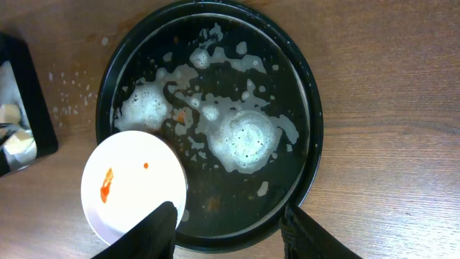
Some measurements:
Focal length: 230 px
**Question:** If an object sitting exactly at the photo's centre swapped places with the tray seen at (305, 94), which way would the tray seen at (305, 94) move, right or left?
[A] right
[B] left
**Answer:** [B]

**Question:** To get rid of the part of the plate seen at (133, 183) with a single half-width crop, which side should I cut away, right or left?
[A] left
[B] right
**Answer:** [A]

